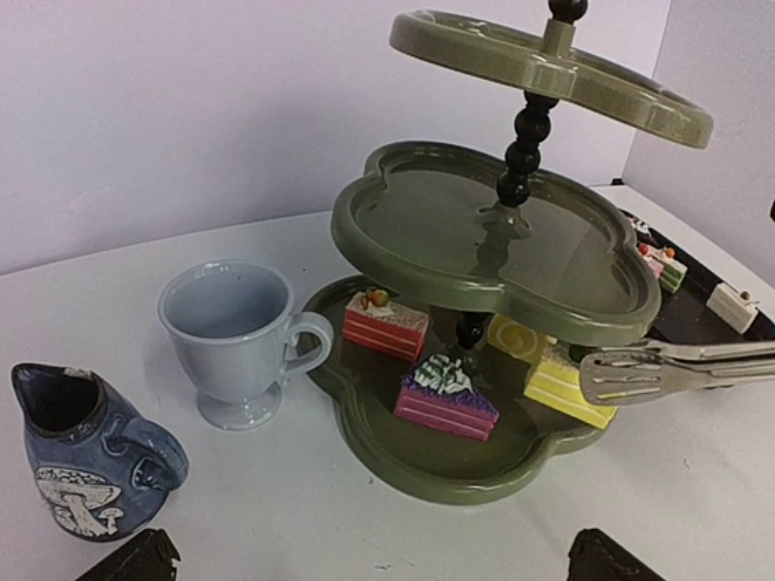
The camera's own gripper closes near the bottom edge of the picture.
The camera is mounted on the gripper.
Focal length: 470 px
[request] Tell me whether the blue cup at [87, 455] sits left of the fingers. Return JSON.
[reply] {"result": true}
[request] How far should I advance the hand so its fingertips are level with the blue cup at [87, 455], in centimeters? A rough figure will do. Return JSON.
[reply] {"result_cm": 10}
